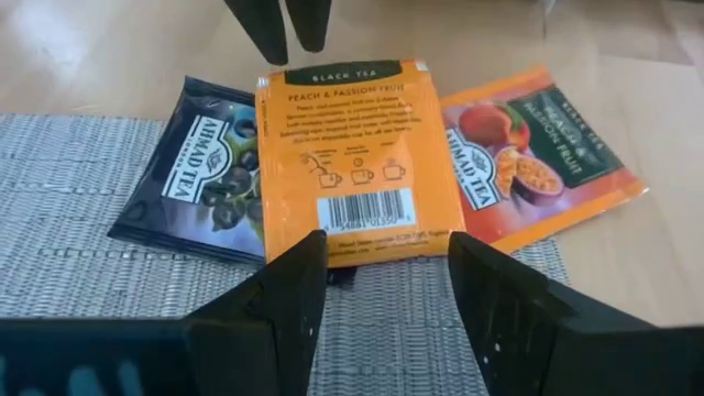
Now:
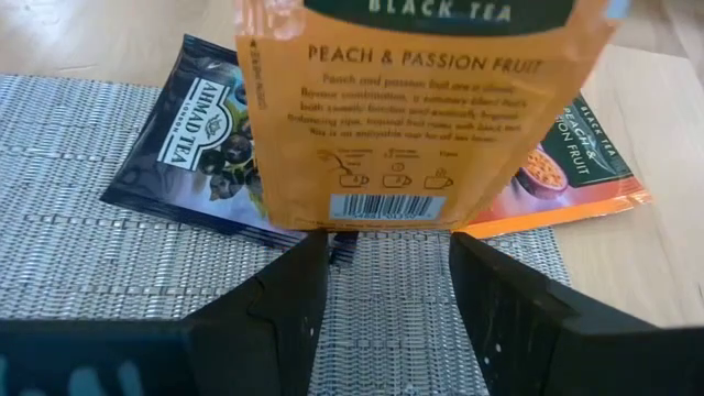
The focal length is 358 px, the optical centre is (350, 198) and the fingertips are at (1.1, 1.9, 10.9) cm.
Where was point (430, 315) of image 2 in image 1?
[434, 339]
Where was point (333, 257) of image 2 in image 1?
[335, 282]
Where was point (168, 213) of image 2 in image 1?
[174, 245]
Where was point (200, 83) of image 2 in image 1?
[201, 120]
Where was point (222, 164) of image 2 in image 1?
[224, 196]
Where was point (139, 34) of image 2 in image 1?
[145, 72]
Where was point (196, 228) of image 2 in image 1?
[201, 257]
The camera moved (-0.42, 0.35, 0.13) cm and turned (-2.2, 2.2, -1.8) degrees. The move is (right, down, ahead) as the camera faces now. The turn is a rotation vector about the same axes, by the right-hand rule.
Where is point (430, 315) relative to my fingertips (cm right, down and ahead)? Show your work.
Match in image 1: (434, 339)
Lens distortion: small
Corrected for the turn = (434, 339) rotated by (2.2, -2.2, 1.8) degrees = (414, 325)
Parallax in x = 414 - 430 = -16 px
Pixels from centre = 414 - 350 = 64 px
Depth = (focal length * move right - pixels from centre * move ahead) / parallax = (358 * (-0.42) - 64 * 0.13) / (-16) = (-150.36 - 8.32) / (-16) = -158.68 / (-16) = 9.9 cm
Right of the camera = (x - centre x) * depth / focal length = (430 - 350) * 9.9 / 358 = 2.2 cm
Down from the camera = (y - centre y) * depth / focal length = (315 - 198) * 9.9 / 358 = 3.2 cm
From the fingertips = (right, down, depth) - fingertips = (2.2, 3.2, 9.9) - (1.1, 1.9, 10.9) = (1.1, 1.3, -1.0) cm
Would the fingertips close on that exact spot? yes
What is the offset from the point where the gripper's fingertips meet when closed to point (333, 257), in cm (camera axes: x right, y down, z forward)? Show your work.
Match in image 1: (335, 282)
Lens distortion: small
Corrected for the turn = (335, 282) rotated by (2.2, -2.2, 1.8) degrees = (319, 267)
Parallax in x = 319 - 333 = -14 px
Pixels from centre = 319 - 350 = -31 px
Depth = (focal length * move right - pixels from centre * move ahead) / parallax = (358 * (-0.42) - (-31) * 0.13) / (-14) = (-150.36 - (-4.03)) / (-14) = -146.33 / (-14) = 10.5 cm
Right of the camera = (x - centre x) * depth / focal length = (333 - 350) * 10.5 / 358 = -0.5 cm
Down from the camera = (y - centre y) * depth / focal length = (257 - 198) * 10.5 / 358 = 1.7 cm
From the fingertips = (right, down, depth) - fingertips = (-0.5, 1.7, 10.5) - (1.1, 1.9, 10.9) = (-1.6, -0.2, -0.4) cm
Would the fingertips close on that exact spot? yes
